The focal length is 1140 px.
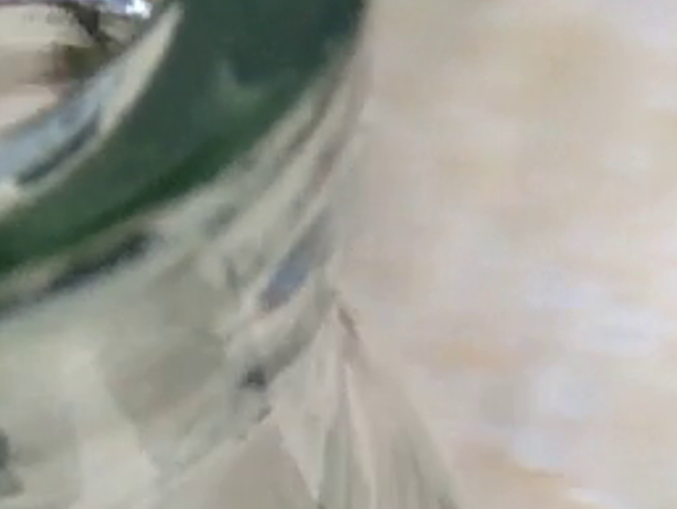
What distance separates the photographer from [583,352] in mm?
375

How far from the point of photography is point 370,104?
42.7 cm

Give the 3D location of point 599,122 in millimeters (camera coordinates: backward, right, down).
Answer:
(-403, 87, -43)

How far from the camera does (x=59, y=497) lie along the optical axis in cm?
7.1

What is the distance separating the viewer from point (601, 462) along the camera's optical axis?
0.36 m

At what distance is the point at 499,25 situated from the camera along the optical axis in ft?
1.40

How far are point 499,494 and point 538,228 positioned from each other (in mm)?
92

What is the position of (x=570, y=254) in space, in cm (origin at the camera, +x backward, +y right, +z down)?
(-38.8, 7.6, 0.1)

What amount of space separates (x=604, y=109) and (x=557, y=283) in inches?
2.52

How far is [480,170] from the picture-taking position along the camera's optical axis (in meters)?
0.41

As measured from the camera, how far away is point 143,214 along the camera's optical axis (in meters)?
0.06

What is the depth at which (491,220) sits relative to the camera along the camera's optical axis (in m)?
0.40

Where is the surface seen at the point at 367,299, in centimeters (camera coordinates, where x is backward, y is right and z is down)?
(-40.0, 0.9, 1.6)

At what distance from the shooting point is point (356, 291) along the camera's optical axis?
1.319 ft
